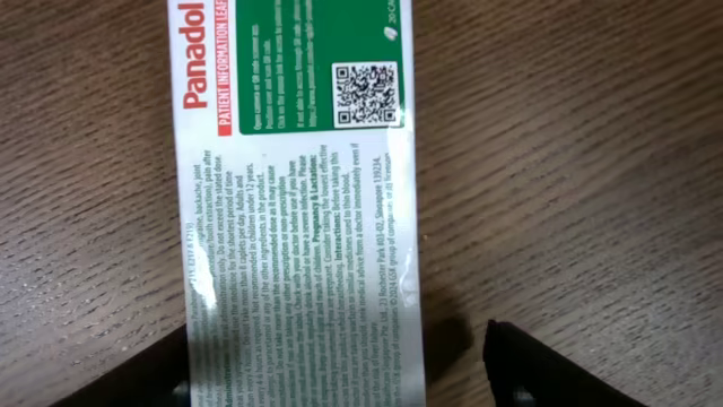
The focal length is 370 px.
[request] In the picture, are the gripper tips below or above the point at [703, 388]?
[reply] above
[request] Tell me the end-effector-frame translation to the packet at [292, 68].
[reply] 0.5 inches left / 2.6 inches up / 0.3 inches forward
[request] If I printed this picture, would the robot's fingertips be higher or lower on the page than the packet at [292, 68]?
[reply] lower
